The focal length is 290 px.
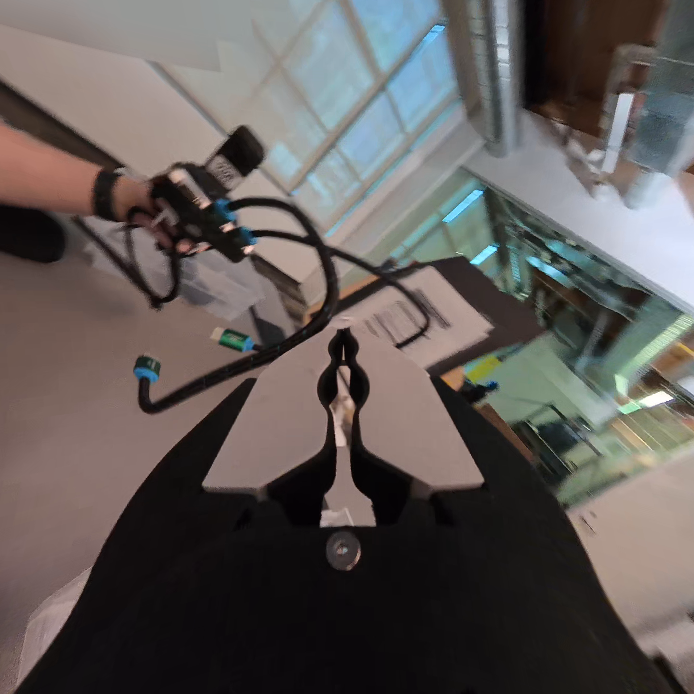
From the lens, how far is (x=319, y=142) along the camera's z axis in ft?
9.555

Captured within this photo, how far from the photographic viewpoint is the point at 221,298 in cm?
61.8

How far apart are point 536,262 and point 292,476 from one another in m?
5.171

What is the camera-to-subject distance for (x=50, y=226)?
0.442 meters

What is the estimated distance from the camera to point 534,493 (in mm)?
63

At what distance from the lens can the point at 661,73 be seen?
152.2 centimetres

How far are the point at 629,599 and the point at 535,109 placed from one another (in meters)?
4.847

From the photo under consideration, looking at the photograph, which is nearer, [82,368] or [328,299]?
[328,299]

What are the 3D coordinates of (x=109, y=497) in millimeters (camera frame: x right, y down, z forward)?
(-244, 154, 300)

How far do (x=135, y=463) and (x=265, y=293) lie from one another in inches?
27.65

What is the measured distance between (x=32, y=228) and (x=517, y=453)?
62.8 cm

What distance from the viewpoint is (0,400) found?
0.285m

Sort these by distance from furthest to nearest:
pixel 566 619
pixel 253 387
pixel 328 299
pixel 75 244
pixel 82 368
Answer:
1. pixel 75 244
2. pixel 82 368
3. pixel 328 299
4. pixel 253 387
5. pixel 566 619

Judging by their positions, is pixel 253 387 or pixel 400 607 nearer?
pixel 400 607

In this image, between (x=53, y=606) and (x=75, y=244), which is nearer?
(x=53, y=606)

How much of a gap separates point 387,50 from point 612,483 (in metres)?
6.205

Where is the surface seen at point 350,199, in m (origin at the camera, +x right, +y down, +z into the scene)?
(0.046, -1.791, 3.528)

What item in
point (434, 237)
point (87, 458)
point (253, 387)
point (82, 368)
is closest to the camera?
point (253, 387)

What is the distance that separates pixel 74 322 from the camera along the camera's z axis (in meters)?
0.393

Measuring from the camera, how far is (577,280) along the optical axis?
3804mm

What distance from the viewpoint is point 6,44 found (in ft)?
5.619

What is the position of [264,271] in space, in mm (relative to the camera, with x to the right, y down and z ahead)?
(-961, -881, 3369)

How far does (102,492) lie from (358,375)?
351 millimetres
